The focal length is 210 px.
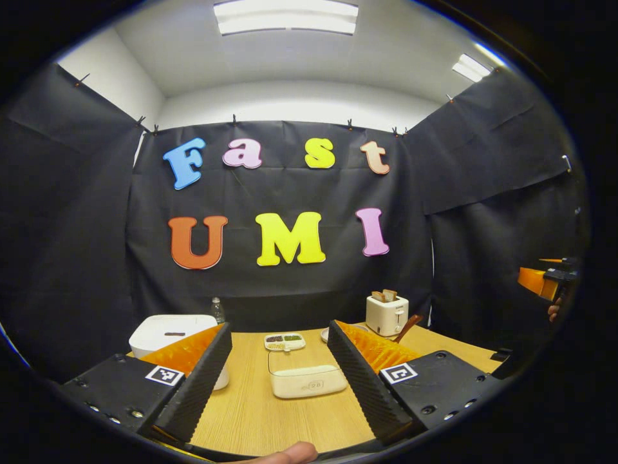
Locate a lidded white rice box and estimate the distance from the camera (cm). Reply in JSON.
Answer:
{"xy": [308, 379], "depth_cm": 41.8}

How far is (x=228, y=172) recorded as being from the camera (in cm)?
104.3

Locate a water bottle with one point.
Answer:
(215,310)

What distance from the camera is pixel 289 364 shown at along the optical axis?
1.756 ft

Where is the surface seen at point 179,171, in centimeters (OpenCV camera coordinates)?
(-73.2, -40.4, 95.2)

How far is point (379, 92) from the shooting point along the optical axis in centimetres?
183.4

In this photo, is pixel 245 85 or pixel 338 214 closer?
pixel 338 214

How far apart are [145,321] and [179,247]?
56.3 centimetres

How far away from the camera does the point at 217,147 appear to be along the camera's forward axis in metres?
1.040

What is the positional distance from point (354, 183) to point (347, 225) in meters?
0.297

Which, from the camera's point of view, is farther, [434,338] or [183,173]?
[183,173]

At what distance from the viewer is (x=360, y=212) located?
1146 millimetres

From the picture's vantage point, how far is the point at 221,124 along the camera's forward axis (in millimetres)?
1065

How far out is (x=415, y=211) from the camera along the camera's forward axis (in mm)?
1217

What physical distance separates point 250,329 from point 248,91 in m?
2.395

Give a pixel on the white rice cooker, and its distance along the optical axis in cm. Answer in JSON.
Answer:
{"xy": [167, 330], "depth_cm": 39.0}

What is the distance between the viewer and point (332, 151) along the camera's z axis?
1.211 m

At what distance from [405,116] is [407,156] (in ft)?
3.599

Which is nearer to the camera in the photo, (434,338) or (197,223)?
(434,338)

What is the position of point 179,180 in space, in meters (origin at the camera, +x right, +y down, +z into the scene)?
(-0.720, -0.334, 0.949)
